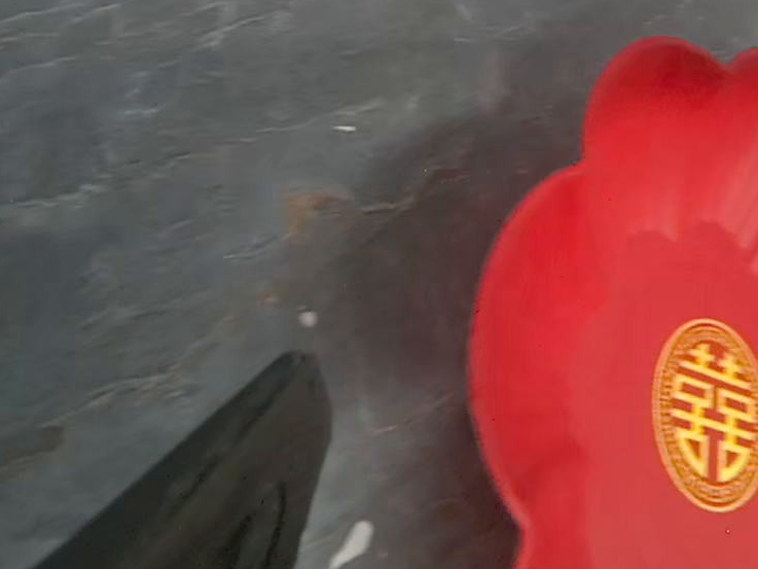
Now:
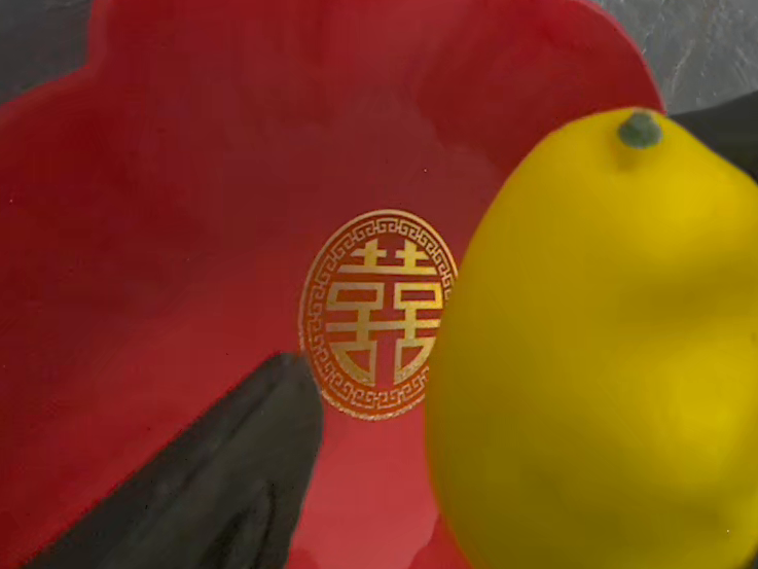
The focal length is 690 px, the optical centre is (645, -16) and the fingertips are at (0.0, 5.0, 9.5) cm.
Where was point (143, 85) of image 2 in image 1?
[598, 180]
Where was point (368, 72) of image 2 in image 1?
[704, 194]
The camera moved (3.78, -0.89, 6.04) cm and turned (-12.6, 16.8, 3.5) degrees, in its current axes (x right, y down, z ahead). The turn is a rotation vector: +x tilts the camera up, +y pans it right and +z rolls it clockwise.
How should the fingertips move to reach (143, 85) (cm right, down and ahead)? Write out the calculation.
Same point in image 1: (598, 180)
Lens distortion: small
Corrected for the turn = (598, 180) rotated by (12.6, -16.8, -3.5) degrees = (398, 38)
Disparity in x = 398 - 143 = 255 px
Pixels from centre = 398 - 645 = -247 px
Depth = (focal length * move right - pixels from centre * move ahead) / disparity = (690 * 3.78 - (-247) * 6.04) / 255 = (2608.2 - (-1491.88)) / 255 = 4100.08 / 255 = 16.1 cm
Right of the camera ≈ -11.7 cm
Down from the camera ≈ 2.2 cm
Offset = (right, down, depth) - fingertips = (-11.7, 2.2, 16.1) - (0.0, 5.0, 9.5) = (-11.7, -2.8, 6.6) cm
Would the fingertips close on that exact spot? no
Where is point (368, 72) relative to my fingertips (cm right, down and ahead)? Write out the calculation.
Same point in image 1: (704, 194)
Lens distortion: small
Corrected for the turn = (704, 194) rotated by (12.6, -16.8, -3.5) degrees = (508, 40)
Disparity in x = 508 - 368 = 140 px
Pixels from centre = 508 - 645 = -137 px
Depth = (focal length * move right - pixels from centre * move ahead) / disparity = (690 * 3.78 - (-137) * 6.04) / 140 = (2608.2 - (-827.48)) / 140 = 3435.68 / 140 = 24.5 cm
Right of the camera ≈ -9.9 cm
Down from the camera ≈ 2.9 cm
Offset = (right, down, depth) - fingertips = (-9.9, 2.9, 24.5) - (0.0, 5.0, 9.5) = (-9.9, -2.1, 15.0) cm
Would the fingertips close on that exact spot? no
